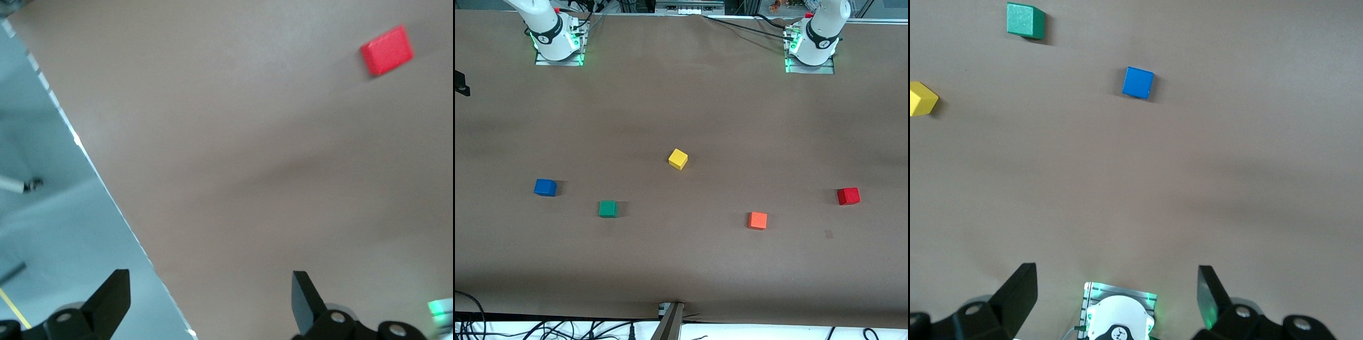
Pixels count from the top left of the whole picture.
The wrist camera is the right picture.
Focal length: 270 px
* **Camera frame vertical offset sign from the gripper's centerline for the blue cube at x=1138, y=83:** up
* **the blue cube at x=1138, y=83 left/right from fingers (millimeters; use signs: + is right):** +14
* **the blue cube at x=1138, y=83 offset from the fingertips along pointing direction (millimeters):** 371
